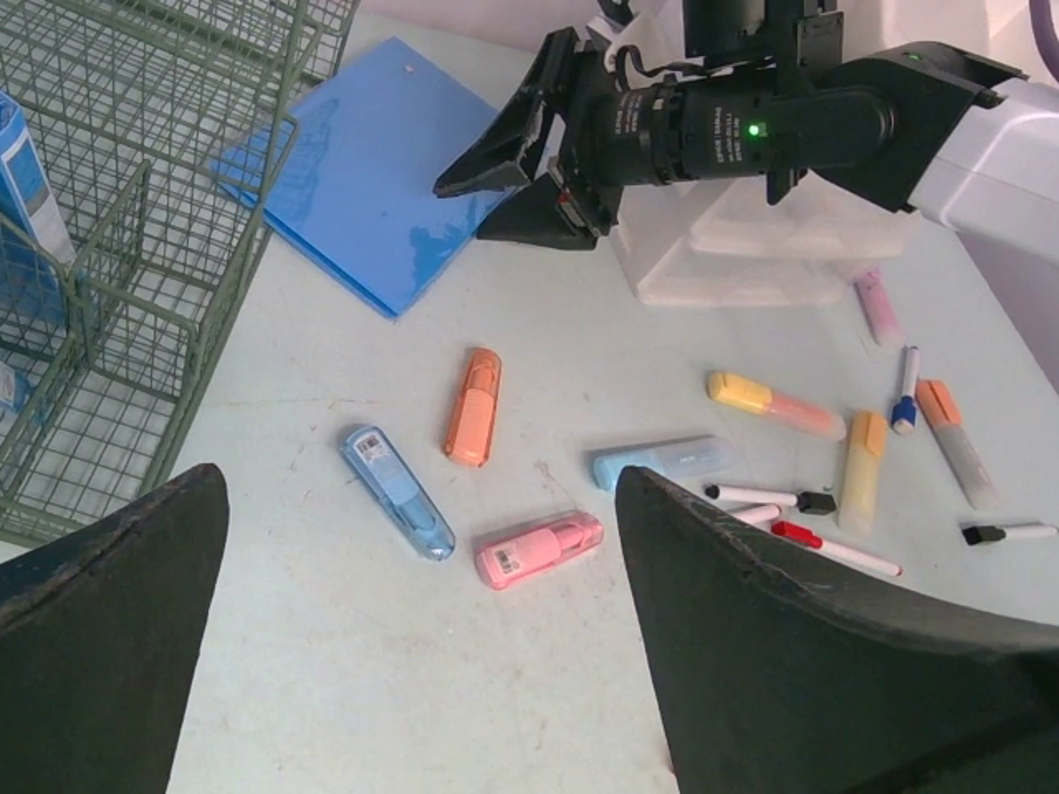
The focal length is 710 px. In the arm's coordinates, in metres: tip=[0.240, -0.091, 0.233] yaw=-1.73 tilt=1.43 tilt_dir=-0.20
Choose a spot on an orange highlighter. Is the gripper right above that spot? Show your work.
Orange highlighter: pixel (475, 404)
Going straight down, the gripper lands at: (264, 676)
Error right in the picture ≈ 0.108 m
Error up in the picture ≈ 0.161 m
Picture right, in the arm's axes = (cos(yaw), sin(yaw)) = (cos(-1.73), sin(-1.73)) = (-0.159, -0.987)
Picture up, in the arm's axes = (-sin(yaw), cos(yaw)) = (0.987, -0.159)
Move = error right * picture right + error up * picture up = 0.108 * (-0.159, -0.987) + 0.161 * (0.987, -0.159) = (0.142, -0.132) m
Target = tip + move = (0.240, -0.091) + (0.142, -0.132) = (0.382, -0.223) m
Distance to move = sqrt(0.142^2 + (-0.132)^2) = 0.194 m
Lined up (within 0.02 m)? 0.194 >= 0.02, so no
